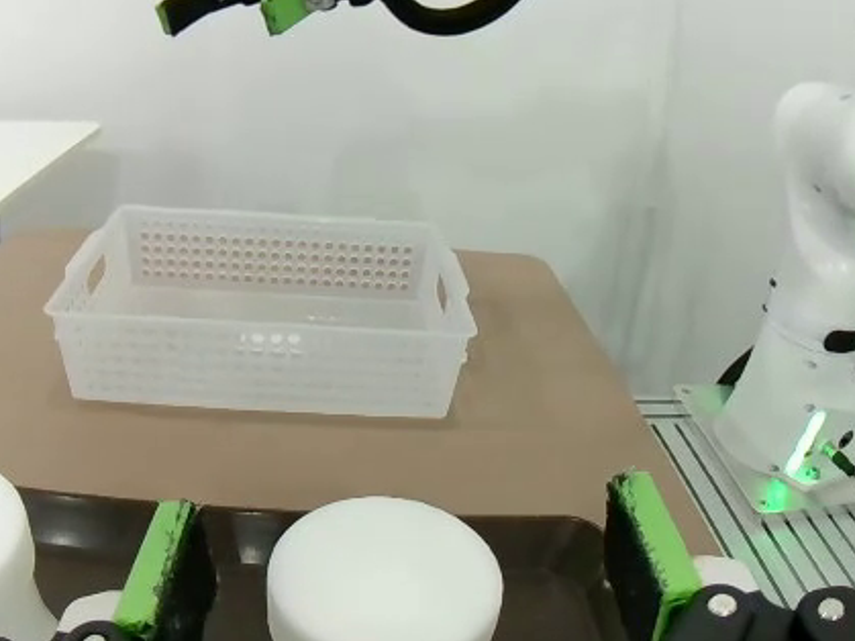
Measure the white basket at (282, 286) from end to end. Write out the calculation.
True size ≈ 28.8 cm
Edges: (50, 300), (474, 324)
Size in the image = √((474 − 50)² + (324 − 300)²) = 425 px
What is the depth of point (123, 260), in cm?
63.5
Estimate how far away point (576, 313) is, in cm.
68.3
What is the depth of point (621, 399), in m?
0.554
